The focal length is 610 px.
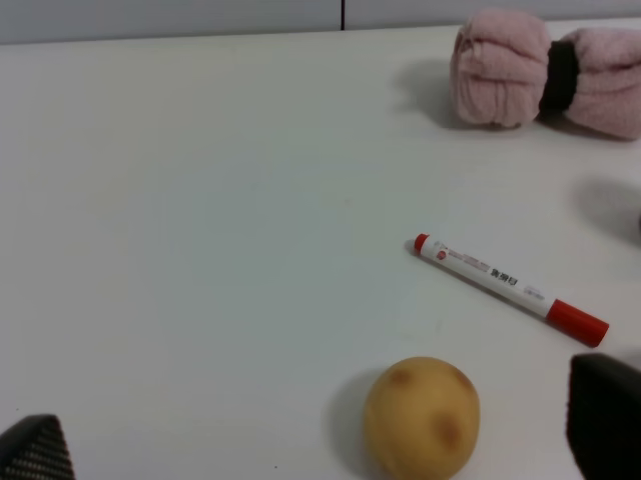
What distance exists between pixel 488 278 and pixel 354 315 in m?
0.10

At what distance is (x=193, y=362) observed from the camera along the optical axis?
413 mm

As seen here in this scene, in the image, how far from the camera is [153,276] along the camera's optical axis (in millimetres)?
461

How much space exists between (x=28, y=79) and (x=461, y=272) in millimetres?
475

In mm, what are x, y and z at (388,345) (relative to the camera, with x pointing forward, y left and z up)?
(423, -48, -76)

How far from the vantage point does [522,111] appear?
0.55 metres

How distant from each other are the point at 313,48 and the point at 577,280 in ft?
1.22

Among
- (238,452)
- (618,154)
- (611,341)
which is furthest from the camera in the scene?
(618,154)

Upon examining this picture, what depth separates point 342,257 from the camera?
474 millimetres

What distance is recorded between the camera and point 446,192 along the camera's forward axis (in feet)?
1.71

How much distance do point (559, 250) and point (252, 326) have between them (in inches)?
9.65

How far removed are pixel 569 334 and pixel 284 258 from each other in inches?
8.36

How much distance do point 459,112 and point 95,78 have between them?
0.37 m

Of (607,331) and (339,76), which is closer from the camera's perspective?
(607,331)

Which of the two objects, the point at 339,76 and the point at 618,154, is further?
the point at 339,76

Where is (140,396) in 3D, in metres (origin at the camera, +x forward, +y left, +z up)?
(0.397, 0.115, -0.104)

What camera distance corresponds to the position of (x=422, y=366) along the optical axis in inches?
14.16

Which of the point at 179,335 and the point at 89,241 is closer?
the point at 179,335

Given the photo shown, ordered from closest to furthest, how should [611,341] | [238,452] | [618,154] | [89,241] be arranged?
[238,452]
[611,341]
[89,241]
[618,154]

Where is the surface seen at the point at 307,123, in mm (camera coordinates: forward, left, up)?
(582, 11, 108)

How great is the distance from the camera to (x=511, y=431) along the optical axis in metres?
0.38

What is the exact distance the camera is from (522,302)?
0.43 m

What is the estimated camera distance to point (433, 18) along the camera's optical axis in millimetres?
687
